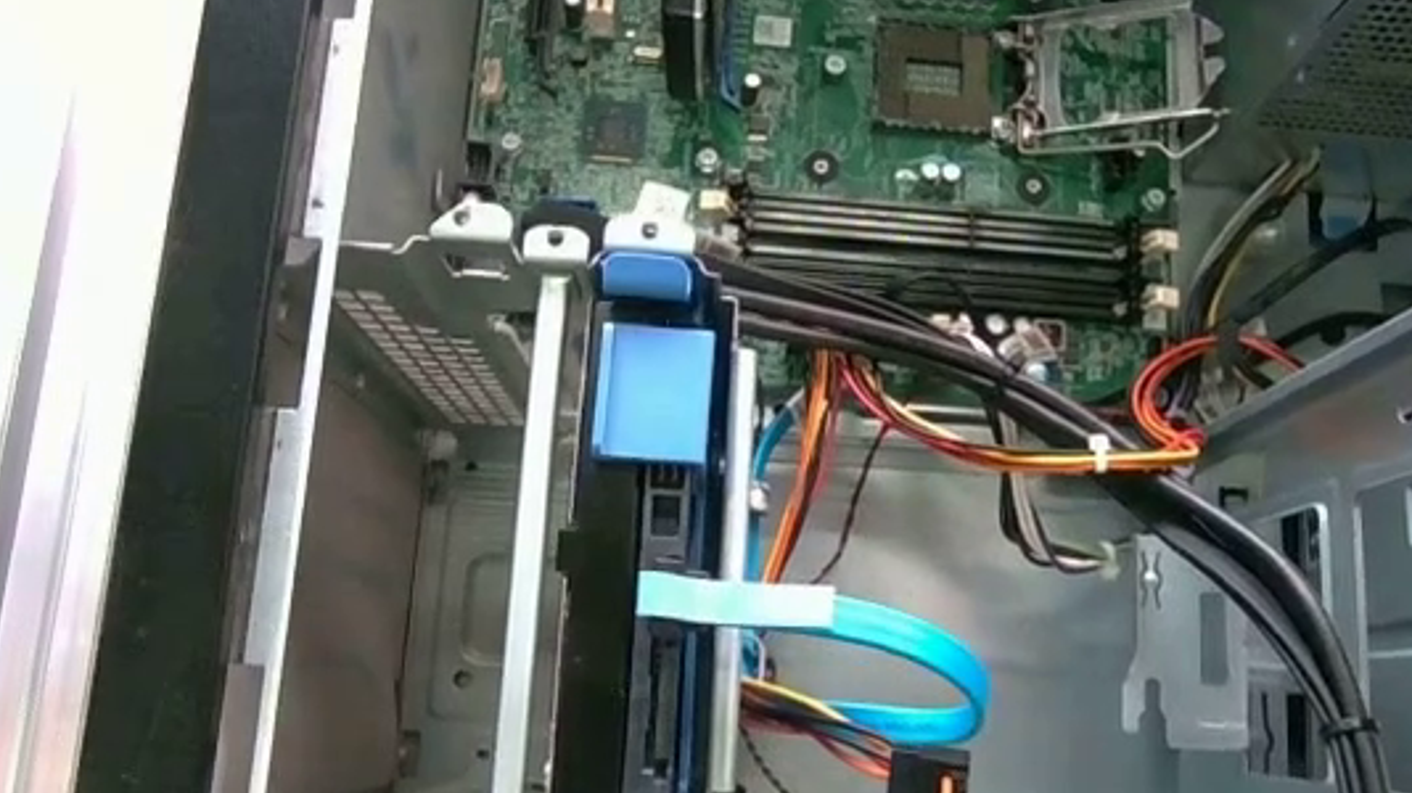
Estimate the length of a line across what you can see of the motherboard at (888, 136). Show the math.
Real size ≈ 24.9 cm
Edge pixels: (469, 136), (1193, 136)
Apparent size = 1193 − 469 = 724 px
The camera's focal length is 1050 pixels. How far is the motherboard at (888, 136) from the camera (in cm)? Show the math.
Depth = focal length × real size ÷ apparent size = 1050 × 24.9 ÷ 724 = 36.1 cm
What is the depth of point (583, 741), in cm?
19.1
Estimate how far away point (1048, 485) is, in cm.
36.4
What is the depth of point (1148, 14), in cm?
36.2
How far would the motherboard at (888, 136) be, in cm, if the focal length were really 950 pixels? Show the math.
Depth = focal length × real size ÷ apparent size = 950 × 24.9 ÷ 724 = 32.7 cm
